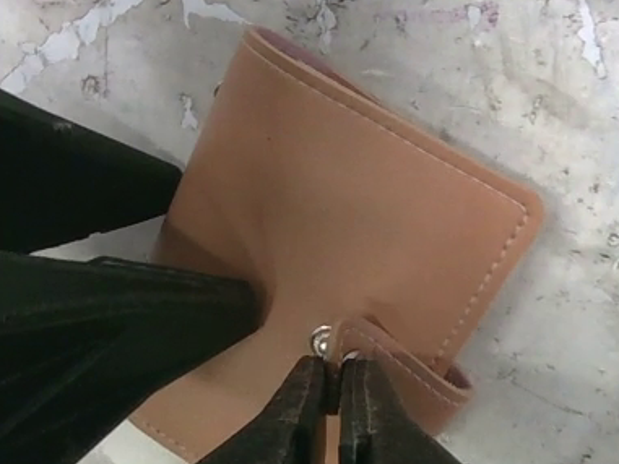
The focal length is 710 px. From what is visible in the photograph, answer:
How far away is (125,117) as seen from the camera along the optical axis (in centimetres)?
19.0

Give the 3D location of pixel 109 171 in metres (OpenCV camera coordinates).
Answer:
(-0.045, -0.014, 0.168)

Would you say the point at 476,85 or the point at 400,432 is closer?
the point at 400,432

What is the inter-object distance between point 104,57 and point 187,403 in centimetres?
9.2

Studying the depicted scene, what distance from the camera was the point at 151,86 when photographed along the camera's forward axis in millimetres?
184

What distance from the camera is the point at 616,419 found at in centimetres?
15.1

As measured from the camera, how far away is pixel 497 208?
13.9 centimetres

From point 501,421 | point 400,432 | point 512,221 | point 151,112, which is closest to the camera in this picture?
point 400,432

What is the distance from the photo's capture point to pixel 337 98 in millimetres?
148

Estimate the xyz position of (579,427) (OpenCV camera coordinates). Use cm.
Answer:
(6.2, 4.5, 15.5)

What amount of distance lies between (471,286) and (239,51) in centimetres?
7.0

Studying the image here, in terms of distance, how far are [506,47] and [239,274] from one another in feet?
0.254

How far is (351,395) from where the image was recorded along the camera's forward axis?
0.119 metres

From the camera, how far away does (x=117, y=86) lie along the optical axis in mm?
189

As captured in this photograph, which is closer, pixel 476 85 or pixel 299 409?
pixel 299 409

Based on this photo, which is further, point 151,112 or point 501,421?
point 151,112

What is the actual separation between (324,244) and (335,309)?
0.59 inches

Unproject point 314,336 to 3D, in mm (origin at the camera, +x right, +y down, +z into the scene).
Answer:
(1, 24, 162)

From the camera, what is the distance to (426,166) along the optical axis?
142mm

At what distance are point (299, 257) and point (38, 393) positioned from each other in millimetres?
60

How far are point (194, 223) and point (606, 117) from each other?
94 millimetres

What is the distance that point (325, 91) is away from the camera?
14.8 cm

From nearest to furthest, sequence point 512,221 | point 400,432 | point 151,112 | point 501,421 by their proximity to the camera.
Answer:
point 400,432, point 512,221, point 501,421, point 151,112
